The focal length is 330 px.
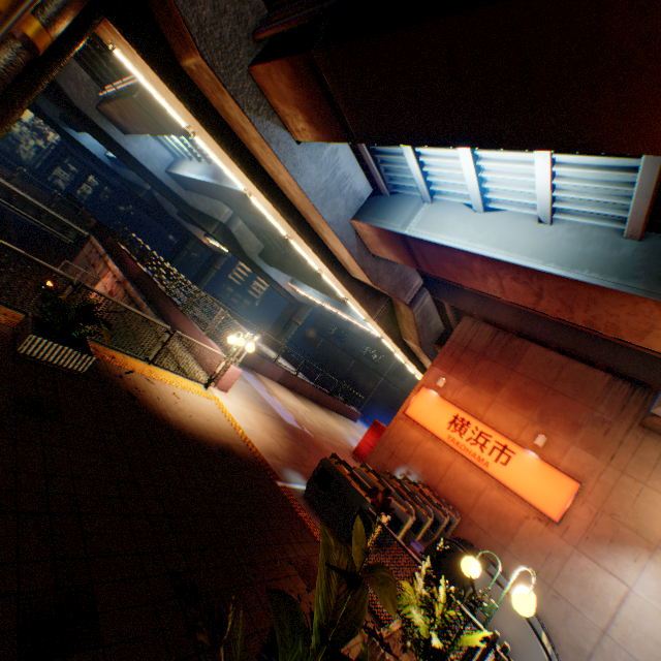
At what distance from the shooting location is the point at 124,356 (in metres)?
8.55

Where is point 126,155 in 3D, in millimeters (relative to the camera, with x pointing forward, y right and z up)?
(25766, -15902, 13648)

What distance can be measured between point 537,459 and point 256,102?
14817mm

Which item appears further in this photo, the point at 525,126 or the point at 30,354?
the point at 30,354

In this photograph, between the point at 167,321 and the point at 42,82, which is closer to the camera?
the point at 42,82

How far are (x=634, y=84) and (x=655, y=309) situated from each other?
4.72 meters

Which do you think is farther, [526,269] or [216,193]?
[216,193]

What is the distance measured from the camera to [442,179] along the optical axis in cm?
958

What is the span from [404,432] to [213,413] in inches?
376

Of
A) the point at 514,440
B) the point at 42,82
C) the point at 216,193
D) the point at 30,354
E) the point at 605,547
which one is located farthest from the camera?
the point at 216,193

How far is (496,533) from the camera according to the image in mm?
12102

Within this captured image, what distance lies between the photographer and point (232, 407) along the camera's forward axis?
10641 millimetres

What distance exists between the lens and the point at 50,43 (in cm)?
646

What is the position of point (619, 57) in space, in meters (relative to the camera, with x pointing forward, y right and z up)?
(3.69, 3.22, 3.05)

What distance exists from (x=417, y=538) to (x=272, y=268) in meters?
31.3

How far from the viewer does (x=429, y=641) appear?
403 centimetres

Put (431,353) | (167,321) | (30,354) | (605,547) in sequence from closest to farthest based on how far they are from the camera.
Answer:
(30,354)
(605,547)
(167,321)
(431,353)

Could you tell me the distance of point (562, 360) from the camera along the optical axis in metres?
13.5

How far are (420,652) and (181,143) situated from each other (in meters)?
26.6

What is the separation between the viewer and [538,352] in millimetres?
14031

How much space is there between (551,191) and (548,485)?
10137mm

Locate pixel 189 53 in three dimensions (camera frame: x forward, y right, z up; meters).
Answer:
(7.62, -3.25, 6.40)

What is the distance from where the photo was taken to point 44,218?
26.7 meters
